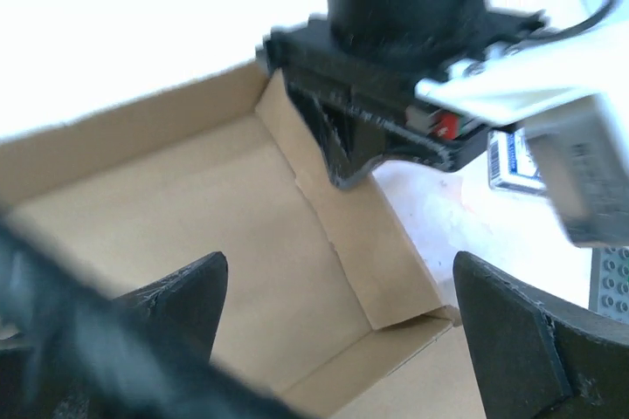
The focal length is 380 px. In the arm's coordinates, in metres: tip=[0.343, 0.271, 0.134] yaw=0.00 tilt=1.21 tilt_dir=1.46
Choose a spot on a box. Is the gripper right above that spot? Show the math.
Box: at (182, 176)
Spot straight below the gripper: (290, 294)
Offset right in the image ≈ -0.079 m
Offset up in the image ≈ 0.076 m
Image right, in the arm's axes = (cos(yaw), sin(yaw)) = (cos(0.00), sin(0.00)) = (1.000, 0.000)
Image up, in the arm's axes = (-sin(yaw), cos(yaw)) = (0.000, 1.000)
Move = offset right × image right + offset up × image up = -0.079 × (1.000, 0.000) + 0.076 × (0.000, 1.000) = (-0.079, 0.076) m
New position = tip + move = (0.343, 0.271) + (-0.079, 0.076) = (0.264, 0.347) m
Length of the move = √((-0.079)² + 0.076²) = 0.110 m
Lined up (within 0.02 m)? 0.110 ≥ 0.02, so no
